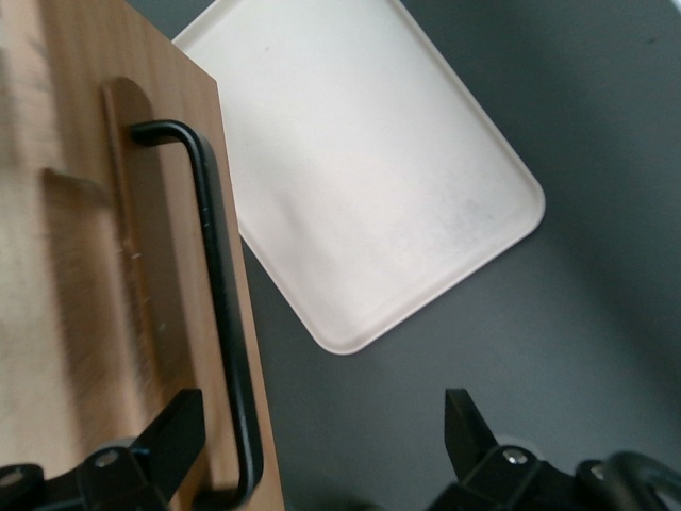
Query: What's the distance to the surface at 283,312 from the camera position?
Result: 44.6 centimetres
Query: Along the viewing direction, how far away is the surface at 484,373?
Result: 41.4 centimetres
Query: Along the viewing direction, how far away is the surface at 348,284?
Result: 43.2 centimetres
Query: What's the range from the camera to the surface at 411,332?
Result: 42.5 centimetres
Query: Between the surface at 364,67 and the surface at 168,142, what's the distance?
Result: 28.9 centimetres
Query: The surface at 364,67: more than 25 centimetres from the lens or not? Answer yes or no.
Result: yes
